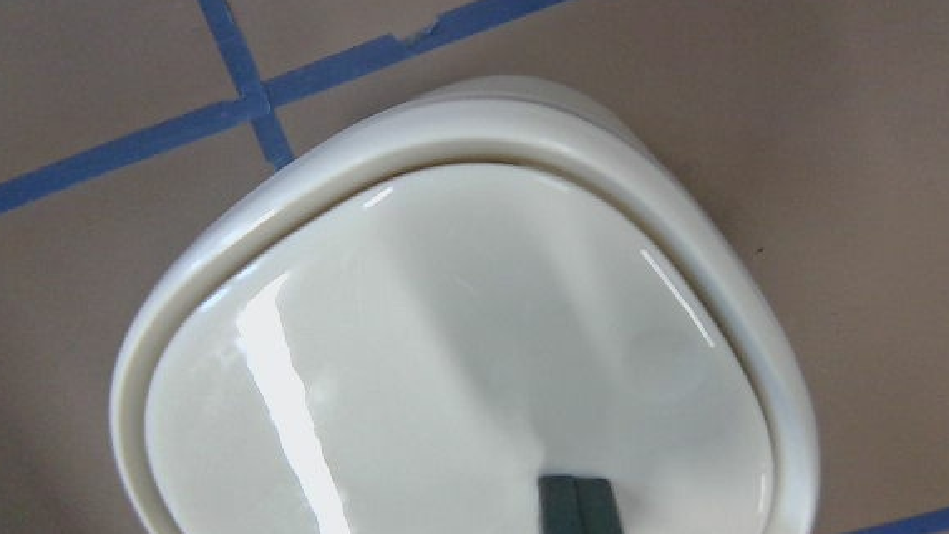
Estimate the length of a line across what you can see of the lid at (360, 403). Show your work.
Real span: about 12.0 cm
Edge pixels: (145, 427), (738, 362)
Span in pixels = sqrt((738 - 145)^2 + (427 - 362)^2) = 597 px
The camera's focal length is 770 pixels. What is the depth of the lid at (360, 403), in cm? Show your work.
Distance from the camera = focal length * real span / span in pixels = 770 * 12.0 / 597 = 15.5 cm
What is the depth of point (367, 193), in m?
0.140
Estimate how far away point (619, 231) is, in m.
0.138
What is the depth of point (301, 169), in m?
0.145
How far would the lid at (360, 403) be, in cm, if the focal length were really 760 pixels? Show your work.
Distance from the camera = focal length * real span / span in pixels = 760 * 12.0 / 597 = 15.3 cm
